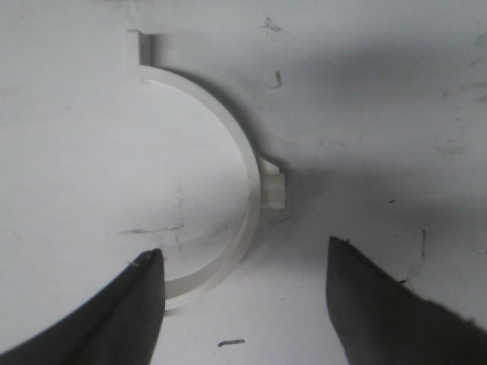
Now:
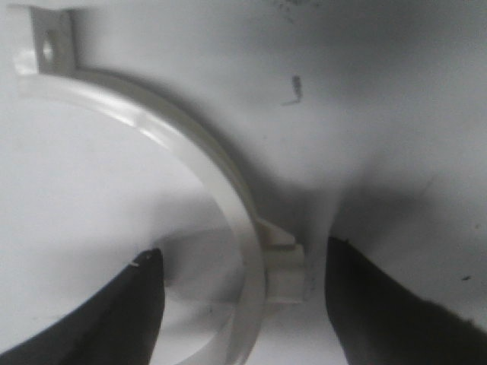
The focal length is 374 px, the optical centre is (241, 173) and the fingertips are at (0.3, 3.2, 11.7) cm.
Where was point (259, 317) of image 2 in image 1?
[257, 218]
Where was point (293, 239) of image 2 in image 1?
[278, 169]
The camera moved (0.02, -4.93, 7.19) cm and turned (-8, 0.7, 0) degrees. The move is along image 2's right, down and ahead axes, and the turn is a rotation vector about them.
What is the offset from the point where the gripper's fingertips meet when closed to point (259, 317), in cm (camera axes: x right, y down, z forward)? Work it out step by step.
In image 1: (257, 218)
Lens distortion: small
With the camera's turn undone = (257, 218) rotated by (8, -0.7, 0) degrees = (252, 166)
Shift in y = 166 - 317 = -151 px
Pixels from centre = 166 - 173 = -7 px
Depth = (focal length * move down - pixels from centre * move ahead) / shift = (374 * (-4.93) - (-7) * 7.19) / (-151) = (-1843.82 - (-50.33)) / (-151) = -1793.49 / (-151) = 11.9 cm
Right of the camera = (x - centre x) * depth / focal length = (259 - 241) * 11.9 / 374 = 0.6 cm
Down from the camera = (y - centre y) * depth / focal length = (317 - 173) * 11.9 / 374 = 4.6 cm
Offset = (right, down, depth) - fingertips = (0.6, 4.6, 11.9) - (0.3, 3.2, 11.7) = (0.3, 1.4, 0.2) cm
If I closed now, would that point be between the fingertips? maybe
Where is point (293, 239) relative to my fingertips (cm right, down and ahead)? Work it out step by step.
In image 1: (278, 169)
Lens distortion: small
With the camera's turn undone = (278, 169) rotated by (8, -0.7, 0) degrees = (274, 116)
Shift in y = 116 - 239 = -123 px
Pixels from centre = 116 - 173 = -57 px
Depth = (focal length * move down - pixels from centre * move ahead) / shift = (374 * (-4.93) - (-57) * 7.19) / (-123) = (-1843.82 - (-409.83)) / (-123) = -1433.99 / (-123) = 11.7 cm
Right of the camera = (x - centre x) * depth / focal length = (293 - 241) * 11.7 / 374 = 1.6 cm
Down from the camera = (y - centre y) * depth / focal length = (239 - 173) * 11.7 / 374 = 2.1 cm
Offset = (right, down, depth) - fingertips = (1.6, 2.1, 11.7) - (0.3, 3.2, 11.7) = (1.3, -1.1, 0.0) cm
If I closed now, would that point be between the fingertips? maybe
